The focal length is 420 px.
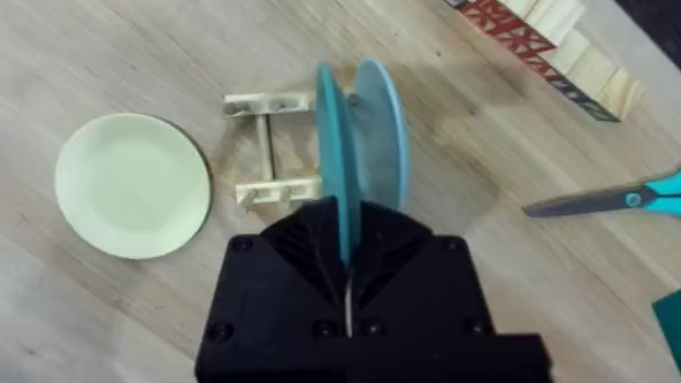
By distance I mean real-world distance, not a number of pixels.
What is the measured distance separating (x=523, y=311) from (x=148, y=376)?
0.335 metres

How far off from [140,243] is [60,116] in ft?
0.371

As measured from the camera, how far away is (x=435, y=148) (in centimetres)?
34.4

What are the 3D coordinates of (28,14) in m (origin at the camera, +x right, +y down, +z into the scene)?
(-0.226, -0.128, 0.304)

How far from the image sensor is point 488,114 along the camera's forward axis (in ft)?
1.117

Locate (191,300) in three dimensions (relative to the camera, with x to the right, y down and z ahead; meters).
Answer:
(-0.125, 0.092, 0.357)

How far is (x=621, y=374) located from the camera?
401 mm

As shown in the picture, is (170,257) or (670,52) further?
(670,52)

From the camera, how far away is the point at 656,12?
3.964 ft

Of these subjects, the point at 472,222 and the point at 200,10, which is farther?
the point at 472,222

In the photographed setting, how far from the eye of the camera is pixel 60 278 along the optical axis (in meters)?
0.346

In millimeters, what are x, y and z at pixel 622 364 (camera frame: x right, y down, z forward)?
(267, 164, 398)

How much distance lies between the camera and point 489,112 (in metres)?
0.340

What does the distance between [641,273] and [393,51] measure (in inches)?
11.81

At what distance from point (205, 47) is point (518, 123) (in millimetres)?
255

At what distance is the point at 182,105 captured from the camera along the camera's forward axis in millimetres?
324

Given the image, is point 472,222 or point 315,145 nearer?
point 315,145

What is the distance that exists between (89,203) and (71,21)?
0.135m

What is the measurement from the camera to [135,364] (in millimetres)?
365

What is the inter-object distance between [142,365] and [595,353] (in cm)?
41.0

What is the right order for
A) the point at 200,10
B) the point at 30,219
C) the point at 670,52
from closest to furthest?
the point at 200,10, the point at 30,219, the point at 670,52

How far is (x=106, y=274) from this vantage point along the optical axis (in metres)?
0.347

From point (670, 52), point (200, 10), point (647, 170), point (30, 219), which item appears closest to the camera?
point (200, 10)
